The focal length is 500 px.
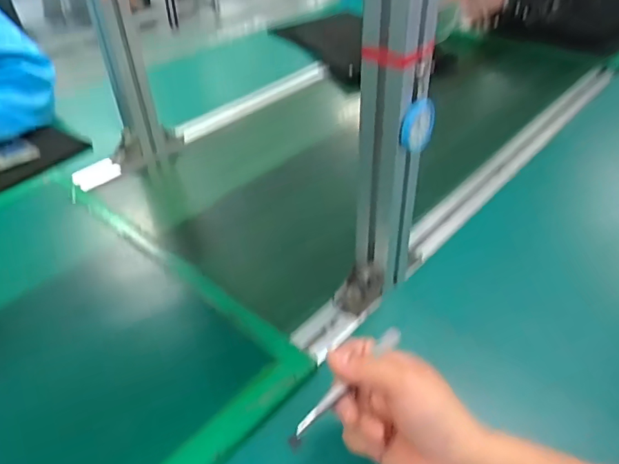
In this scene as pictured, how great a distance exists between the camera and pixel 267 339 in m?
0.474

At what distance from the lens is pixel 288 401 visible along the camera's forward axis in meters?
0.429

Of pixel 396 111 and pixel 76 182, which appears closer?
pixel 396 111

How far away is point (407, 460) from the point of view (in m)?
0.327

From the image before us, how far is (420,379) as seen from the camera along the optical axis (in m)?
0.329

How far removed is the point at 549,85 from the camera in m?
0.960

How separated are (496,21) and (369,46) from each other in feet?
3.152

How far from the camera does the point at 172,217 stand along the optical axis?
784 millimetres

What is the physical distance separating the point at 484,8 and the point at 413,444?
108.8 cm

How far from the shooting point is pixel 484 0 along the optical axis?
44.55 inches

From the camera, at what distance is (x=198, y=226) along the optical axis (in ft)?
2.509

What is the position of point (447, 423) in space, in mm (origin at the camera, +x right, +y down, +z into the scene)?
(88, 122, 316)

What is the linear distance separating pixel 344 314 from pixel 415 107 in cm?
22.4

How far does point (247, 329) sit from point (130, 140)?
393 millimetres

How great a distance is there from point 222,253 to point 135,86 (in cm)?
27.4

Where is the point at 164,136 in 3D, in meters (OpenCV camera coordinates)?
(-0.224, -0.147, 0.765)

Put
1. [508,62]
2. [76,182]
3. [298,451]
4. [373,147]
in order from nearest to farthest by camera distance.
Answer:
[298,451]
[373,147]
[76,182]
[508,62]

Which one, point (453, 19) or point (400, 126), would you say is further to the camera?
point (453, 19)

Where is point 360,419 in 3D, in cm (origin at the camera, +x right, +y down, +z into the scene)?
(3.5, 12.8, 33.8)

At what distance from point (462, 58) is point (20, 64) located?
0.920 meters

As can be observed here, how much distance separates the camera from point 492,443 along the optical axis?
0.313 meters

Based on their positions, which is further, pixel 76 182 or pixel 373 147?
pixel 76 182

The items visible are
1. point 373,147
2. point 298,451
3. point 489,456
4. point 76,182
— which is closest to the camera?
point 489,456
